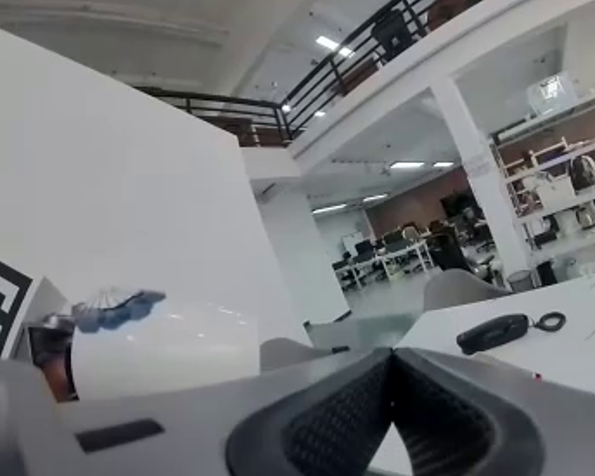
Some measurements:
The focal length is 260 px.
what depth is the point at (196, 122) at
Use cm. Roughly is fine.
It's 160 centimetres away.

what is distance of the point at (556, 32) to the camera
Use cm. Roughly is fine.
Depth: 141 centimetres.

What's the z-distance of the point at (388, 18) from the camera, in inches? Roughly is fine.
Estimated at 100 inches.

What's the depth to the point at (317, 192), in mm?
5661 millimetres.

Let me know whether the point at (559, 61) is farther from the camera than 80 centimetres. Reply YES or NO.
YES

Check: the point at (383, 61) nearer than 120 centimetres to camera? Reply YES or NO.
NO

